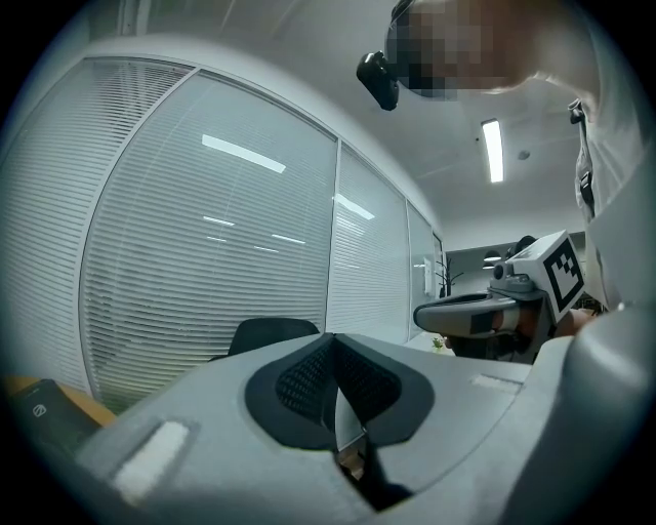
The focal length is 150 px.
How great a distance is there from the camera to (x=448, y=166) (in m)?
1.852

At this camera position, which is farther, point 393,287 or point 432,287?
point 432,287

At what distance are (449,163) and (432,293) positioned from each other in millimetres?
2103

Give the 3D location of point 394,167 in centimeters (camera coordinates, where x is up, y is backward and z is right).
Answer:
(110.3, -159.3, 75.4)

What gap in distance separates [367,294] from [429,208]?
7.862ft

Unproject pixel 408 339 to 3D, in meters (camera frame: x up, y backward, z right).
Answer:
(-0.812, -1.388, 0.801)

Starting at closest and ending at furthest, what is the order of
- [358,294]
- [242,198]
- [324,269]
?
[242,198] < [324,269] < [358,294]

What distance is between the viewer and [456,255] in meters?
2.931

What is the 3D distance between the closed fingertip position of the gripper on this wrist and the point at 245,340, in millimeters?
490

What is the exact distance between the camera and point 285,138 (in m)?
0.727

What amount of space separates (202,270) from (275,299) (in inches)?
12.29

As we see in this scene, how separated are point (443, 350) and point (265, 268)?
1325 mm

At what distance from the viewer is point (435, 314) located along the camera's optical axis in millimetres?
116

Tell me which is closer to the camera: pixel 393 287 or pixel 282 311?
pixel 282 311

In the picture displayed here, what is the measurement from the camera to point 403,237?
1492 mm

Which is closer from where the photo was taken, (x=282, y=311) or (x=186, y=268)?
(x=186, y=268)

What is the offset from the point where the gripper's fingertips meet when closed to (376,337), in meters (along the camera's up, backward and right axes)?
(-0.515, -0.936, 0.334)

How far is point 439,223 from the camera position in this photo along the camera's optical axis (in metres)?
2.804

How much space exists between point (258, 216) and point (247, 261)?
0.660 ft

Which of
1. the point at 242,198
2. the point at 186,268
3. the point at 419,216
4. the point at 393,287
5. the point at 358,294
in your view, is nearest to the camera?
the point at 186,268

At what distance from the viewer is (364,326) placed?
97.3 centimetres

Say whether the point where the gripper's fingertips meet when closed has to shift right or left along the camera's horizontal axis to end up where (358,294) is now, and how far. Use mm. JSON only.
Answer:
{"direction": "right", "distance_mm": 170}

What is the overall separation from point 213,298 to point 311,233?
0.531 meters

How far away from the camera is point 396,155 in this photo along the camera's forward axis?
1686 millimetres

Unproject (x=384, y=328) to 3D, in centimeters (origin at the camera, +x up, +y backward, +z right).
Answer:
(-53.8, -113.1, 43.3)

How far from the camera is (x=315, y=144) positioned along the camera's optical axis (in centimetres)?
86.4

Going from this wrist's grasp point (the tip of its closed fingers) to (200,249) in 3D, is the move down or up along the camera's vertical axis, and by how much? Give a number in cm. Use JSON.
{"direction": "up", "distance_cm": 9.4}
